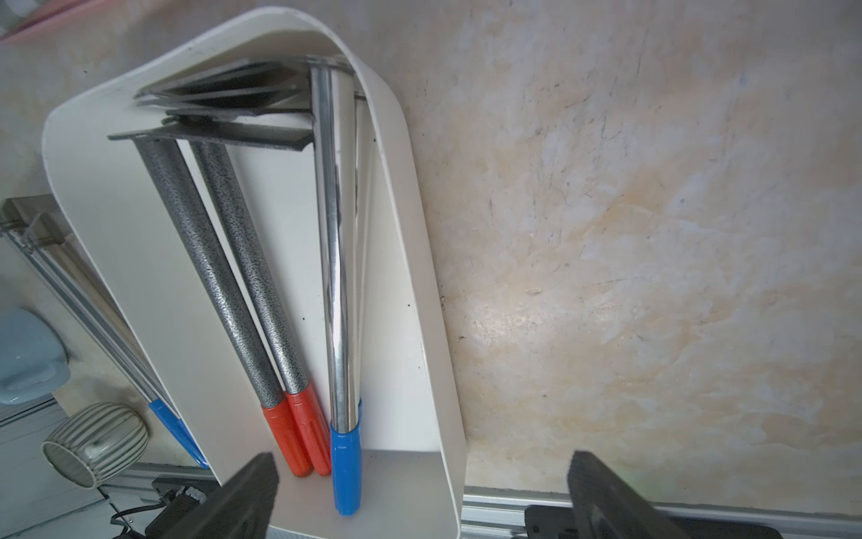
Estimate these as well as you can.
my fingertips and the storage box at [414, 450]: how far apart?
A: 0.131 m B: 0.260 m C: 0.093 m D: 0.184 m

B

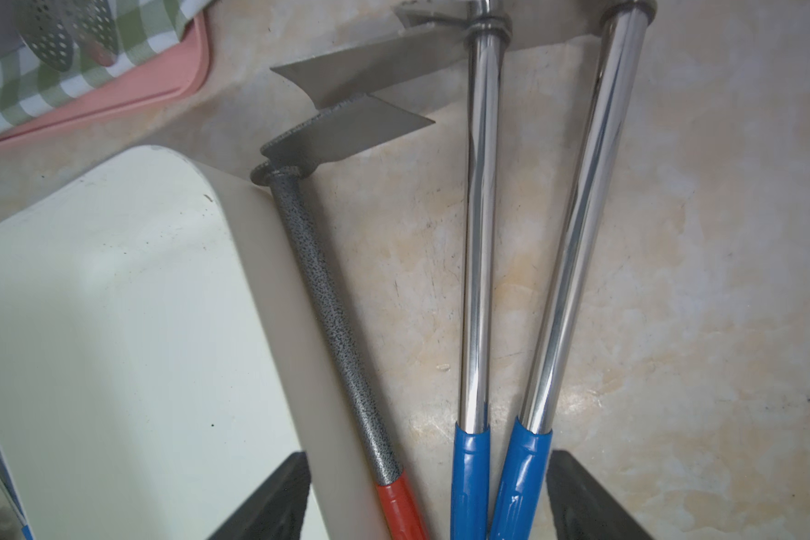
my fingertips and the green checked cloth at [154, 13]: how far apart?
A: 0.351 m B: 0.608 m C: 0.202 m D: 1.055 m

A

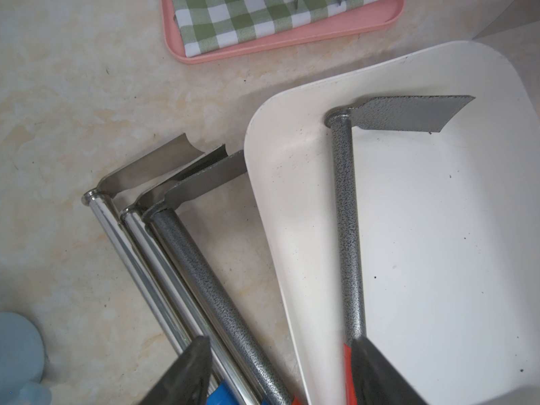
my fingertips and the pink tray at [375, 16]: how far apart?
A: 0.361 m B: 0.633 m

A

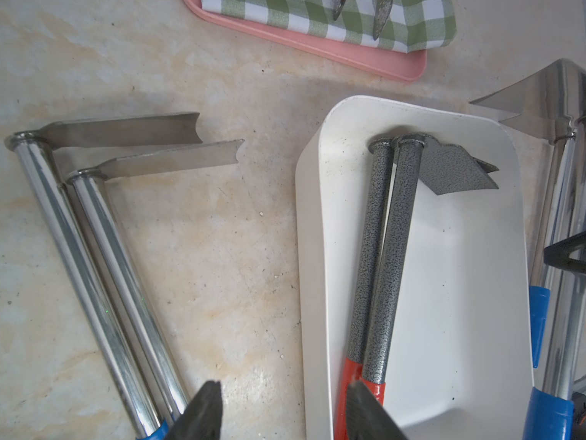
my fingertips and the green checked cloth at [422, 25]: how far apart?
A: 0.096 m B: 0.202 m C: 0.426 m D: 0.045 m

C

